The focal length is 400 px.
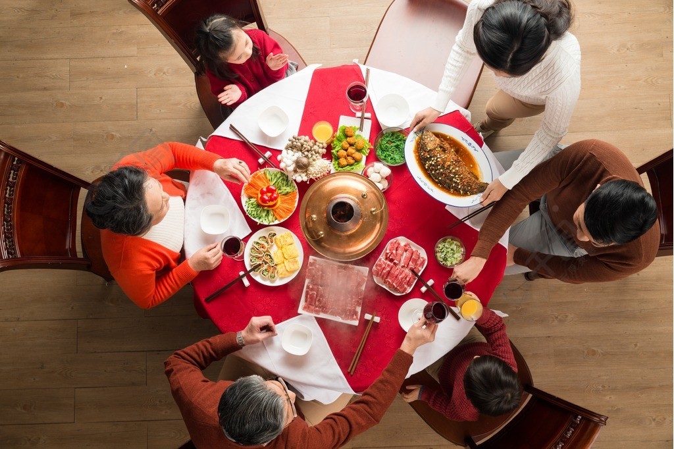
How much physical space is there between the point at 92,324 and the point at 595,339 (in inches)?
136

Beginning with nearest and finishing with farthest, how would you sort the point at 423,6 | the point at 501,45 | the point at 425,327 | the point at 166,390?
the point at 501,45 < the point at 425,327 < the point at 423,6 < the point at 166,390

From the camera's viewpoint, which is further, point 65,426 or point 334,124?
point 65,426

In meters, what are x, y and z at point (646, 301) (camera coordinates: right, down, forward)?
(2.13, 0.53, 2.78)

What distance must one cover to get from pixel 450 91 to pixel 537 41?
0.49 meters

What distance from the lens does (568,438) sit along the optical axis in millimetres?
1755

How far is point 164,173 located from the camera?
7.03ft

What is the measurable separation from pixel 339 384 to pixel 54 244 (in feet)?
4.90

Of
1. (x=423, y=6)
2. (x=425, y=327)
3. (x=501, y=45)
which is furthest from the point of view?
(x=423, y=6)

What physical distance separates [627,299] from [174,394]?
9.56 ft

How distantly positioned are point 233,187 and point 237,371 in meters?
0.96

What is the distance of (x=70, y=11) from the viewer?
305cm

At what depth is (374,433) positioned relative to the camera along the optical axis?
269cm

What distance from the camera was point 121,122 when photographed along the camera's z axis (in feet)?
9.81

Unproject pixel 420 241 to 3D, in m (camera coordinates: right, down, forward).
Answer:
(0.38, 0.08, 1.82)

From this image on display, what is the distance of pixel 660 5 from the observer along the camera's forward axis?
9.71ft

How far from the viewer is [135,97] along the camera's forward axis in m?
3.00

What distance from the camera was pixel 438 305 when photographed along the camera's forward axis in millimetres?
1640

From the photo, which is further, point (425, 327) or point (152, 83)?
point (152, 83)

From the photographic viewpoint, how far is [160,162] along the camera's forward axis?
6.30ft

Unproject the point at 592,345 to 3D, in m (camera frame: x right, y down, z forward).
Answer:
(1.75, 0.83, 2.76)

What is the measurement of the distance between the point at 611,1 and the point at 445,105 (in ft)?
7.19

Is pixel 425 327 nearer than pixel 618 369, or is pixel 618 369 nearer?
pixel 425 327
